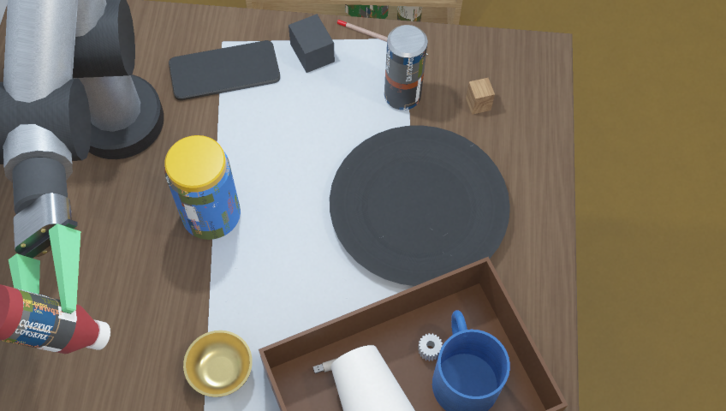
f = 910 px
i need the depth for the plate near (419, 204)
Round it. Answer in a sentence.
In this image, the depth of the plate near (419, 204) is roughly 4 feet.
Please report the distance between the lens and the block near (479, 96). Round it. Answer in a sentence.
The distance from the camera to the block near (479, 96) comes out to 4 feet.
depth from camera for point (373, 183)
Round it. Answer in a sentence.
The depth at point (373, 183) is 4 feet.
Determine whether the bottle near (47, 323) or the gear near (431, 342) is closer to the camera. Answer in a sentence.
From the camera's viewpoint, the closer of the bottle near (47, 323) and the gear near (431, 342) is the bottle.
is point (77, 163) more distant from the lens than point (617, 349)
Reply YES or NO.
NO
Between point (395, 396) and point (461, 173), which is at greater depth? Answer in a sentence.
Of point (395, 396) and point (461, 173), the more distant from the viewpoint is point (461, 173).
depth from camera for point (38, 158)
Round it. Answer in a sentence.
Seen from the camera, point (38, 158) lies at a depth of 3 feet.
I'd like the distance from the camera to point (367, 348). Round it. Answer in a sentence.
The camera is separated from point (367, 348) by 4 feet.
